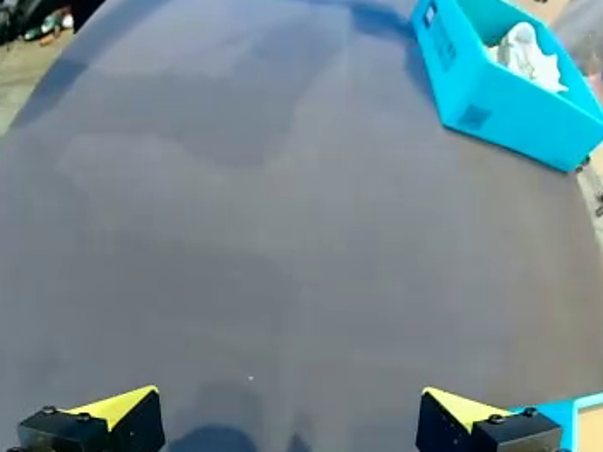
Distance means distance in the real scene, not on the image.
The distance separating the spot at (67, 309) and the spot at (444, 269) is roughly 0.413 m.
The distance from the camera to the spot at (381, 211) is 0.416 m.
The real-world distance between the spot at (576, 300) and the spot at (281, 372) is approximately 0.449 m.
Looking through the camera, the spot at (444, 269) is about 0.395 m away.
Measured from the camera, the spot at (471, 95) is 0.454 m away.
The spot at (293, 89) sits 0.491 m from the camera.
The Euclidean distance from the spot at (381, 211) to the spot at (293, 89) measures 0.219 m.
Of the pair the spot at (576, 300) and the spot at (67, 309), the one farther out is the spot at (576, 300).
